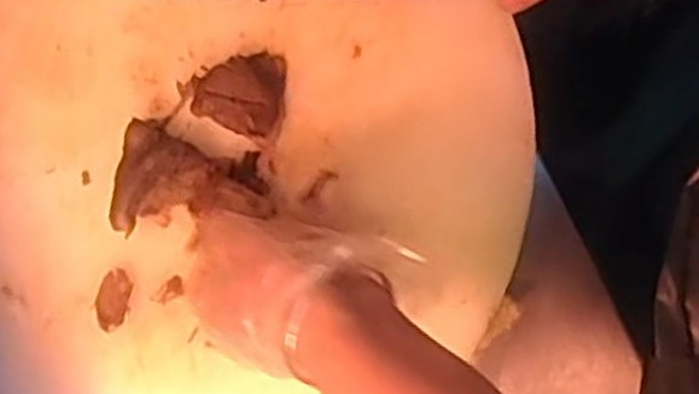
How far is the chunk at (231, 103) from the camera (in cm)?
51.2
